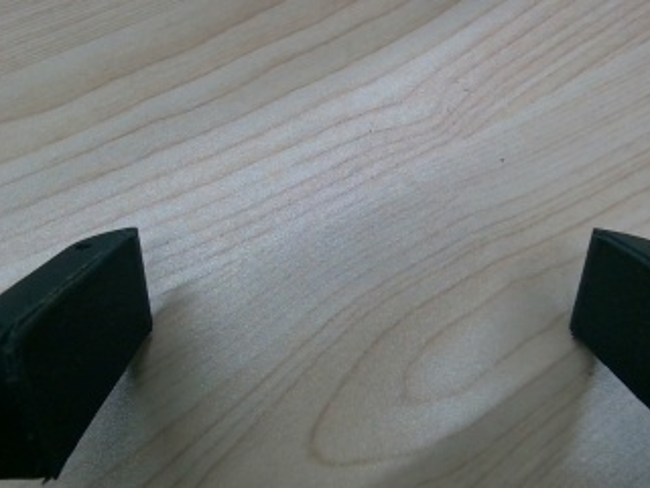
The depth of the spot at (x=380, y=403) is 12.6 centimetres.
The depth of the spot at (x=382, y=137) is 15.7 centimetres.
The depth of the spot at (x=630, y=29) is 17.9 centimetres.
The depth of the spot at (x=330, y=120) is 15.8 centimetres.
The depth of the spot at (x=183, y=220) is 14.3 centimetres.
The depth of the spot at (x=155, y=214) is 14.3 centimetres.
